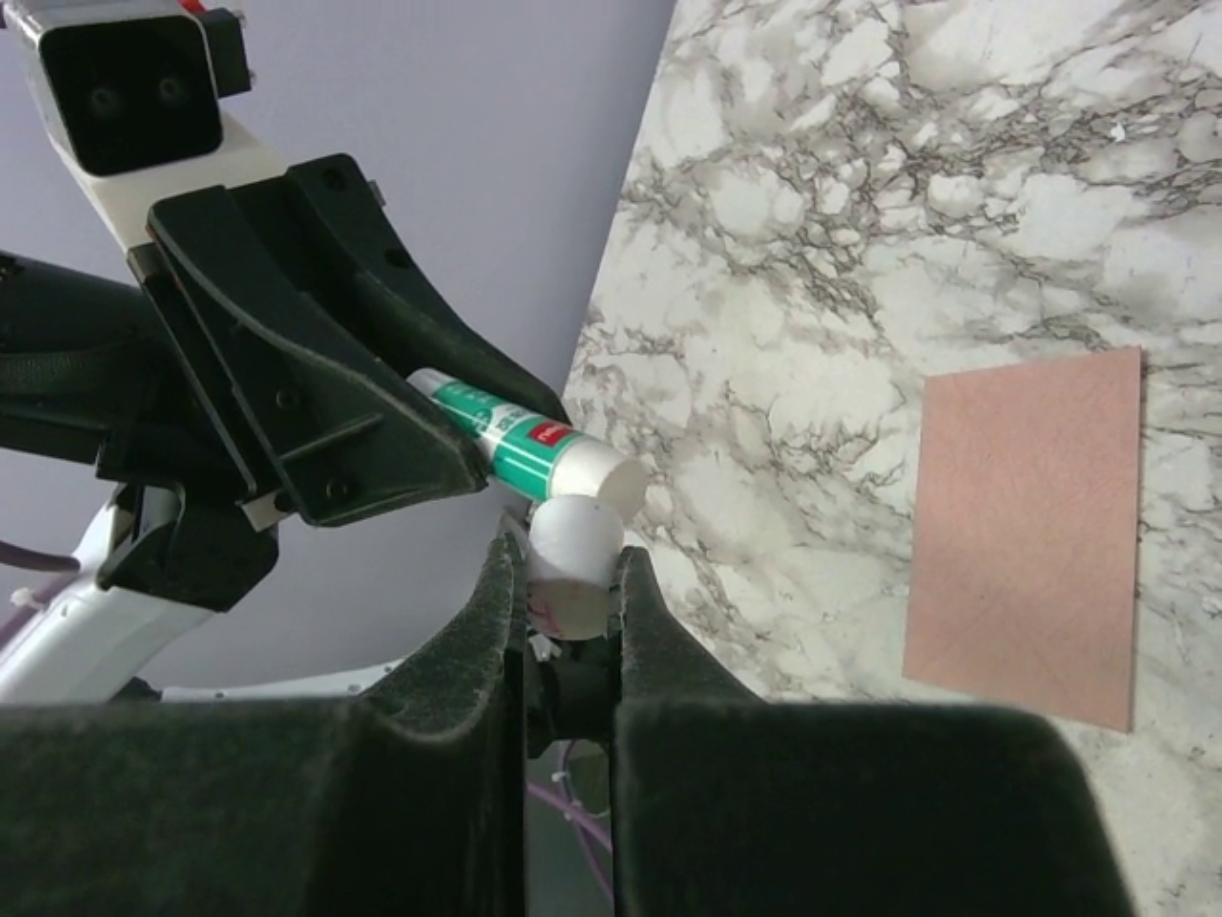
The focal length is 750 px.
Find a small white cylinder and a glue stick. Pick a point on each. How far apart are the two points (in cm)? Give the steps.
Small white cylinder: pixel (575, 530), depth ≈ 14.1 cm
Glue stick: pixel (541, 457), depth ≈ 16.5 cm
Gap in the image plane ≈ 1.6 cm
Depth gap = 16.5 - 14.1 = 2.4 cm
Straight-line distance = √(gap in the image plane² + depth gap²) = √(1.6² + 2.4²) = 2.9 cm
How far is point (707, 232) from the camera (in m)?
0.605
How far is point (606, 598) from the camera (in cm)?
13.6
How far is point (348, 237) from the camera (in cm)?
21.7
